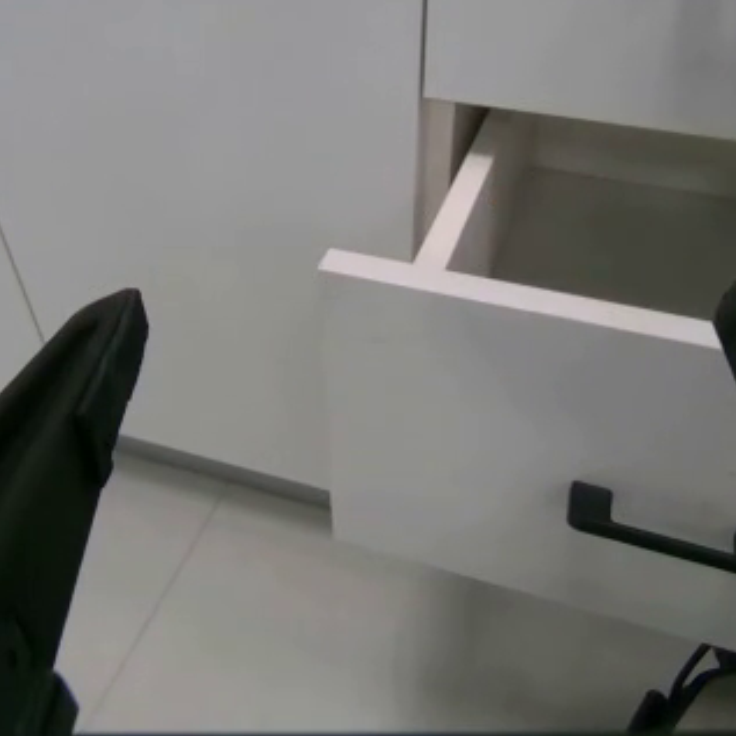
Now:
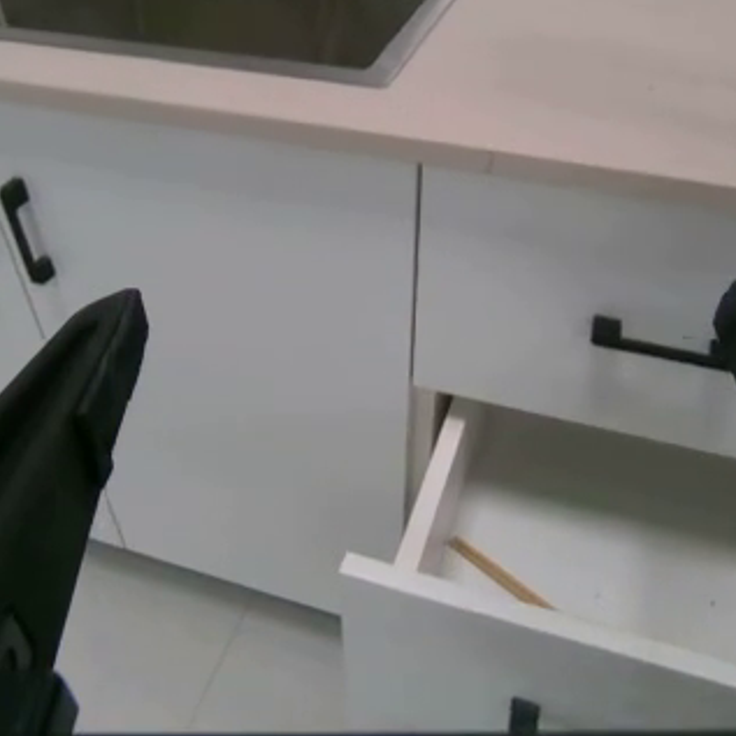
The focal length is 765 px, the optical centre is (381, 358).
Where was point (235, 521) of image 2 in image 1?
[200, 360]
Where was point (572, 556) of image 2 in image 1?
hidden
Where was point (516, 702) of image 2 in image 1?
[579, 481]
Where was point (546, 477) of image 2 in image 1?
[595, 281]
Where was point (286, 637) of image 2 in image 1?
[268, 531]
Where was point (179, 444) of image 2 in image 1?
[125, 243]
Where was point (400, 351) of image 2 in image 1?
[406, 33]
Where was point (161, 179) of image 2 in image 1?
out of view
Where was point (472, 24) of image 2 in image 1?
out of view
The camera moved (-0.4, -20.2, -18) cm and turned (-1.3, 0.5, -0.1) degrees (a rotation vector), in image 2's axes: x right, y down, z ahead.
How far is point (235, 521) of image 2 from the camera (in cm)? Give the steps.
In image 1: (200, 360)
Lens distortion: small
Without the rotation = (200, 360) rotated by (1.3, -0.5, 0.1) degrees = (193, 342)
Parallax in y = 342 - 521 = -179 px
Pixels from centre = 342 - 358 = -16 px
Depth = (focal length * move down - pixels from centre * move ahead) / parallax = (765 * (-20.2) - (-16) * (-18)) / (-179) = (-15453 - 288) / (-179) = -15741 / (-179) = 87.9 cm
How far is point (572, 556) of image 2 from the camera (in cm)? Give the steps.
In image 1: hidden, so can't triangulate
Depth ≈ 74.2 cm
